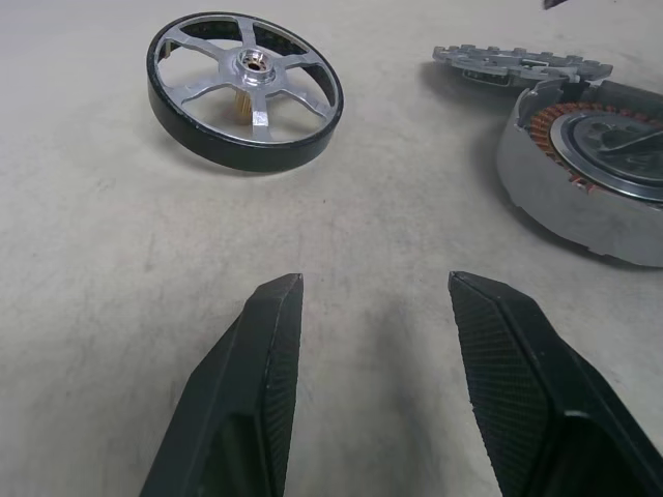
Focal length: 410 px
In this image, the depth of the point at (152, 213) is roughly 14 cm.
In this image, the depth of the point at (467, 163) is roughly 18 cm.
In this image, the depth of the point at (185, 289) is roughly 12 cm.
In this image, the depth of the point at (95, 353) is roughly 11 cm.
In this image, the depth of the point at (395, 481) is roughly 10 cm.
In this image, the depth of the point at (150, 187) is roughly 15 cm.
